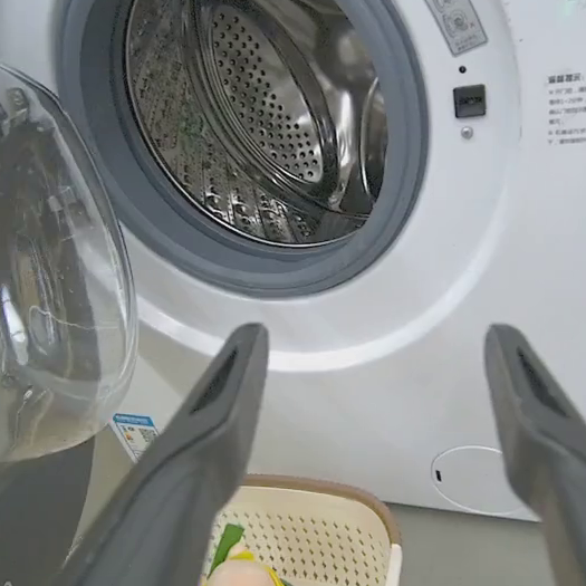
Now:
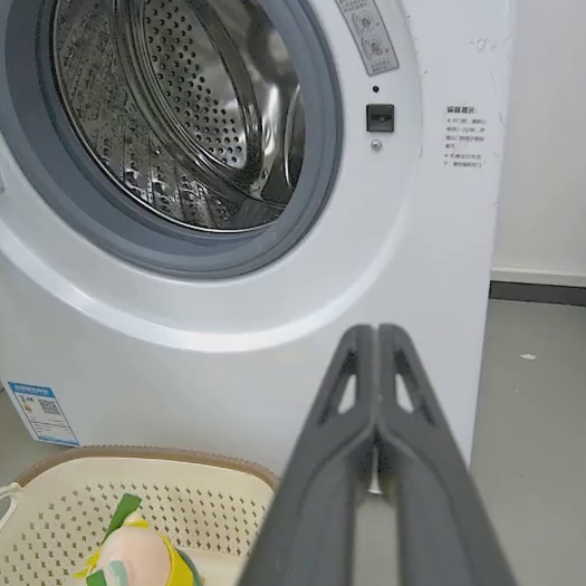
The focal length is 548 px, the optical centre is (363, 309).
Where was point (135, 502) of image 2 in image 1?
[238, 532]
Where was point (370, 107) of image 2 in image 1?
[457, 91]
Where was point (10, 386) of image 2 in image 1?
[112, 417]
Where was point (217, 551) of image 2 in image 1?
[324, 582]
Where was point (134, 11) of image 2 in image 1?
[202, 37]
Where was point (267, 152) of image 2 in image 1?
[343, 163]
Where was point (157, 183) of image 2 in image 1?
[238, 205]
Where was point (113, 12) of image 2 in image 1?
[182, 41]
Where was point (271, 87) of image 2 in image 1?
[343, 94]
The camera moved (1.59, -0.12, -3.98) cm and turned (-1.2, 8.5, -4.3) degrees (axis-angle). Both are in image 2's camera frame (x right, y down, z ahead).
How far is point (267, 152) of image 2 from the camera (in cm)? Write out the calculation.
Match in image 1: (343, 163)
Lens distortion: small
Without the rotation = (343, 163) rotated by (1.2, -8.5, 4.3) degrees = (272, 144)
Parallax in y = 144 - 152 = -8 px, too small to triangulate
Estimated depth: about 87.7 cm
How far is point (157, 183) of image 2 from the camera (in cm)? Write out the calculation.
Match in image 1: (238, 205)
Lens distortion: small
Without the rotation = (238, 205) rotated by (1.2, -8.5, 4.3) degrees = (157, 175)
Parallax in y = 175 - 183 = -8 px, too small to triangulate
Estimated depth: about 82.3 cm
